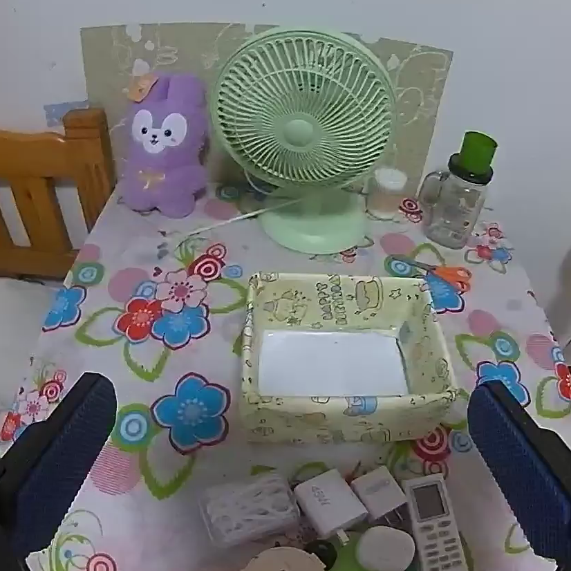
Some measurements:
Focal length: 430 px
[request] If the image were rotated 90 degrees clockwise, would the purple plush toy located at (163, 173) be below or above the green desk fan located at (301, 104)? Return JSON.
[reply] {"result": "above"}
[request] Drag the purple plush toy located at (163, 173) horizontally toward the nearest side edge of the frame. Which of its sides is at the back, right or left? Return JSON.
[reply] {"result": "right"}
